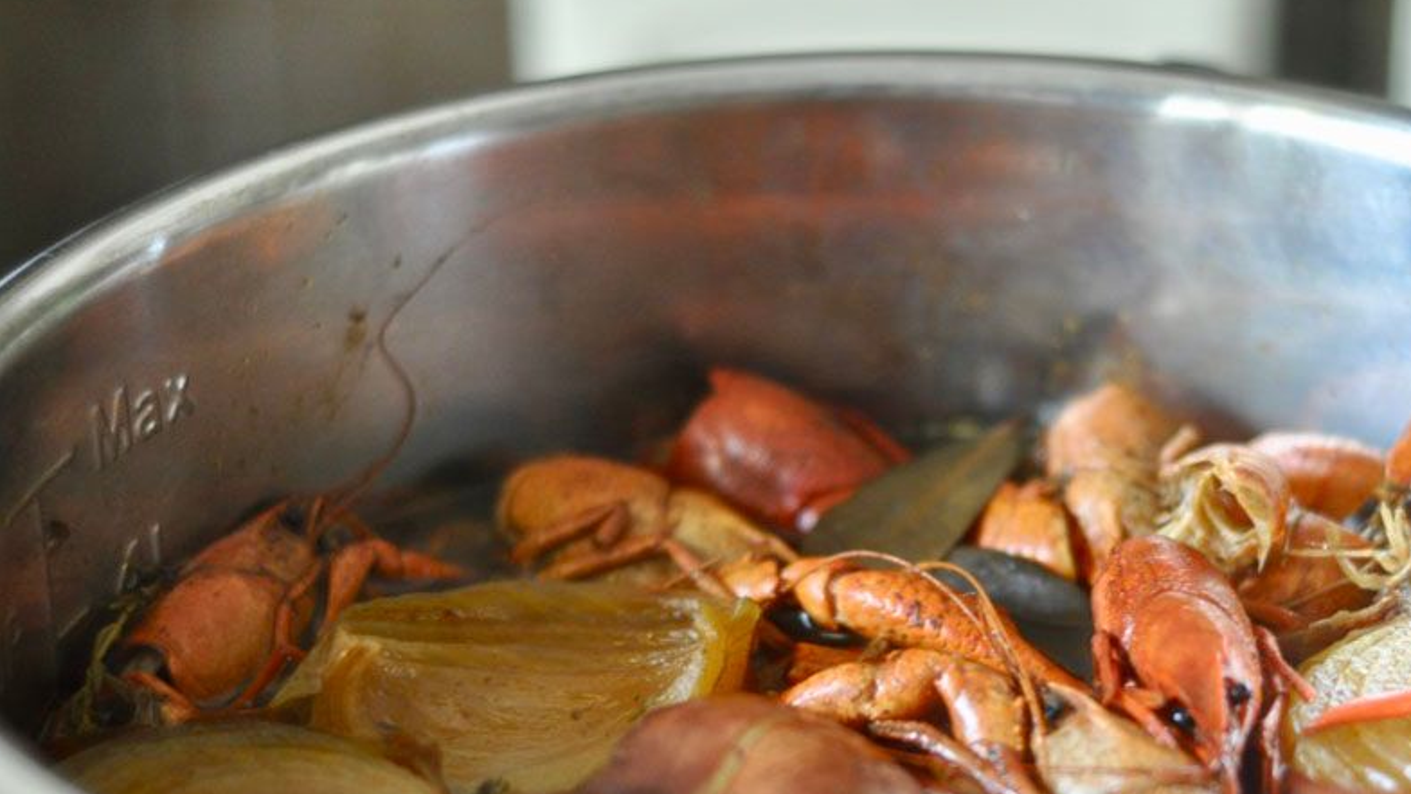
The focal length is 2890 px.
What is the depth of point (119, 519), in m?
0.393
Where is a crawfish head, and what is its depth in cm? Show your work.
Position in the image: (1177, 649)
Opposite edges: (1127, 541), (1233, 762)
Size in the image = √((1233 − 1127)² + (762 − 541)²) = 245 px
Actual size ≈ 3.2 cm
Depth = focal length × actual size / size in the image = 2890 × 3.2 / 245 = 37.7 cm
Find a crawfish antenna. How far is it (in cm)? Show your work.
Position in the image: (398, 375)
Opposite edges: (337, 515), (492, 216)
Size in the image = √((492 − 337)² + (515 − 216)²) = 337 px
Actual size ≈ 5.1 cm
Depth = focal length × actual size / size in the image = 2890 × 5.1 / 337 = 43.7 cm
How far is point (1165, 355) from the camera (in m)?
0.453
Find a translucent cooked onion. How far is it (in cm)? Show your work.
Position in the image: (522, 672)
Opposite edges: (278, 697), (749, 650)
Size in the image = √((749 − 278)² + (697 − 650)²) = 473 px
Actual size ≈ 6.2 cm
Depth = focal length × actual size / size in the image = 2890 × 6.2 / 473 = 37.9 cm
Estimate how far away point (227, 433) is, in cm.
41.1
